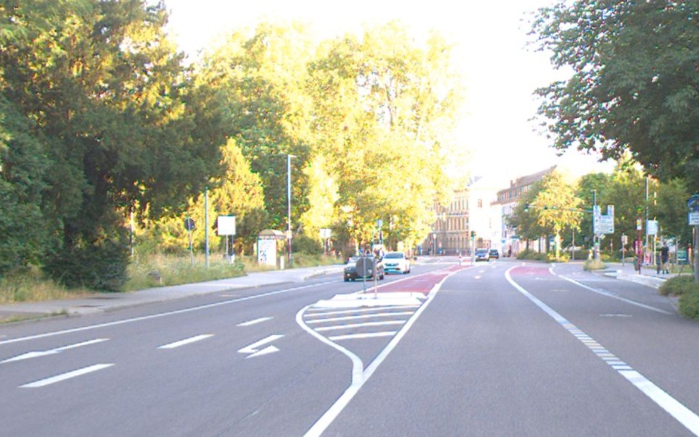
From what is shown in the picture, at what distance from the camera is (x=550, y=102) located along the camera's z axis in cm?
3177

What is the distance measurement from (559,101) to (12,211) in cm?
1757

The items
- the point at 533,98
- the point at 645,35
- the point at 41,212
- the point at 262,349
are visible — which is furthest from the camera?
the point at 41,212

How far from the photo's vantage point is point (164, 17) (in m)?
46.3

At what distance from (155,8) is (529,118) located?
2027 cm

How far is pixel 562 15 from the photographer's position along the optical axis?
31026mm

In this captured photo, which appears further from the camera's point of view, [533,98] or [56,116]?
[56,116]

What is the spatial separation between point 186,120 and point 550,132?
17576 millimetres

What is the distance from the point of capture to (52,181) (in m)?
43.2

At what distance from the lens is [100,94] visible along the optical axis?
47261 millimetres

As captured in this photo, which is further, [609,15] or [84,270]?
[84,270]

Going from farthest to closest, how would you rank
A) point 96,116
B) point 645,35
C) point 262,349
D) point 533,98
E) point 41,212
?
point 96,116 > point 41,212 > point 533,98 > point 645,35 > point 262,349

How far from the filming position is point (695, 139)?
2860cm

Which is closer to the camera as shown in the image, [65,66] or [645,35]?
[645,35]

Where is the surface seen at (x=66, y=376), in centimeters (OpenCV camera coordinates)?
(-349, 189, 1653)

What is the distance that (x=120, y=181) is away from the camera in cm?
4627

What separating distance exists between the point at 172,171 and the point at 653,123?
1862cm

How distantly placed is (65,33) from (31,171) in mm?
4153

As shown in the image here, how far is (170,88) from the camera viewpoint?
152 ft

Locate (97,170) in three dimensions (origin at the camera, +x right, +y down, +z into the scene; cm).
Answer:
(-873, -160, 4650)

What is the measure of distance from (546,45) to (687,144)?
4530 millimetres

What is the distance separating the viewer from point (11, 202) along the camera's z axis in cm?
4038

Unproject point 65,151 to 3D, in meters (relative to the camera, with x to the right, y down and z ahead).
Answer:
(-9.16, -2.05, 43.36)
